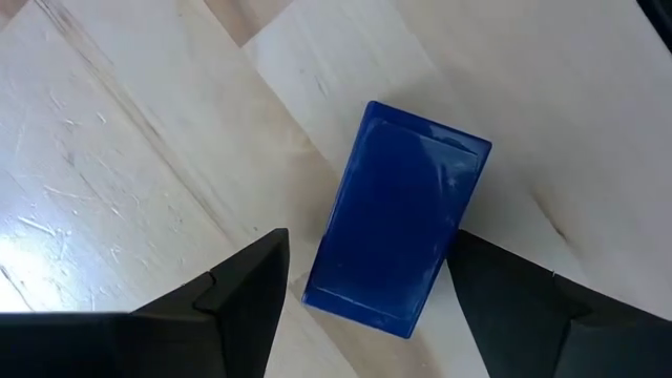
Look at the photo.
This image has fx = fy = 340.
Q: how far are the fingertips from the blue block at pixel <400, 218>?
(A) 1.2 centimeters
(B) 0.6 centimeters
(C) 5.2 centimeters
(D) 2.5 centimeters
D
